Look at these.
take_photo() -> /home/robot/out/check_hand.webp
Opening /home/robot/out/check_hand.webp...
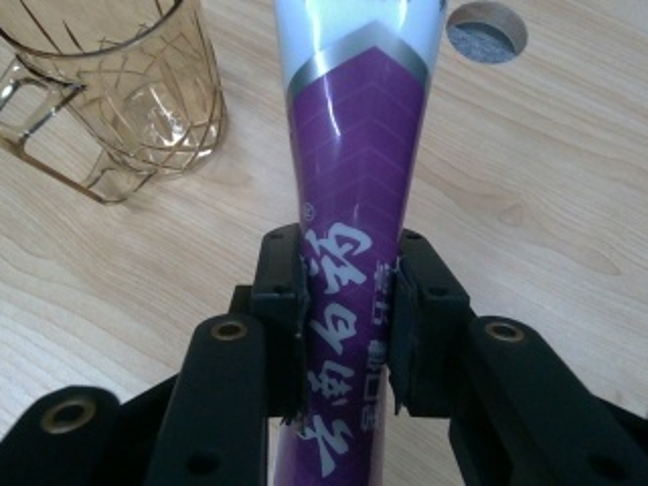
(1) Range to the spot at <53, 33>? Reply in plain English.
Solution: From where the picture was taken, the spot at <53, 33> is about 190 millimetres away.
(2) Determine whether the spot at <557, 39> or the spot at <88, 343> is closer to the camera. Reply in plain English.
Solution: Comparing the spot at <557, 39> with the spot at <88, 343>, the nearer to the camera is the spot at <88, 343>.
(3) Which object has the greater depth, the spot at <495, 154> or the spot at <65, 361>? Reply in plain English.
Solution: Between the spot at <65, 361> and the spot at <495, 154>, the one that lies farther from the camera is the spot at <495, 154>.
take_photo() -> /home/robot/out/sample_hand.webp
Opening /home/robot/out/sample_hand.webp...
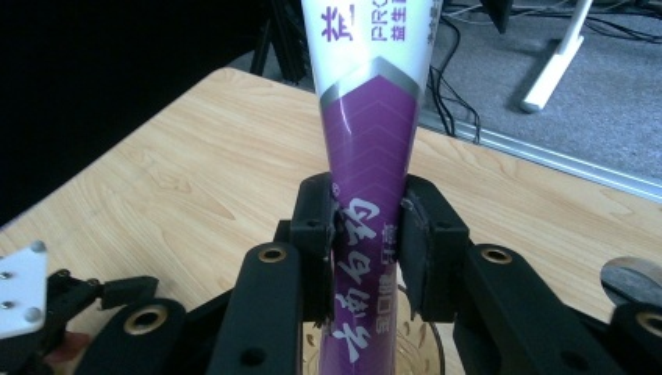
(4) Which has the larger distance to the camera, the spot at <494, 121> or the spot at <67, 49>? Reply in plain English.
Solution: Between the spot at <494, 121> and the spot at <67, 49>, the one lying at greater depth is the spot at <494, 121>.
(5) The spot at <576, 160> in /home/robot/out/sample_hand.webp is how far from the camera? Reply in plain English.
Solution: The range from the camera to the spot at <576, 160> in /home/robot/out/sample_hand.webp is 991 millimetres.
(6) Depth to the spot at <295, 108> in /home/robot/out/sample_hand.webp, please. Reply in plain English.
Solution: From the lens, the spot at <295, 108> in /home/robot/out/sample_hand.webp is about 433 millimetres away.
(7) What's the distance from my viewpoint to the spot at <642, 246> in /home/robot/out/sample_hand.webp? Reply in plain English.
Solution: Measured from the camera, the spot at <642, 246> in /home/robot/out/sample_hand.webp is 256 millimetres away.
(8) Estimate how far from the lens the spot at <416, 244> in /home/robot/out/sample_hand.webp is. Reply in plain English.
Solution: The spot at <416, 244> in /home/robot/out/sample_hand.webp has a depth from the camera of 80 millimetres.
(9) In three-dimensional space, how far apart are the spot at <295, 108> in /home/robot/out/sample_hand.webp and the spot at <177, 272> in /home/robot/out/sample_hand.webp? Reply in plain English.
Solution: The spot at <295, 108> in /home/robot/out/sample_hand.webp and the spot at <177, 272> in /home/robot/out/sample_hand.webp sit about 237 millimetres from each other.
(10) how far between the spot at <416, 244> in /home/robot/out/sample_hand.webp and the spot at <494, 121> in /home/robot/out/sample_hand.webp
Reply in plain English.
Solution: The Euclidean distance from the spot at <416, 244> in /home/robot/out/sample_hand.webp to the spot at <494, 121> in /home/robot/out/sample_hand.webp measures 1231 millimetres.
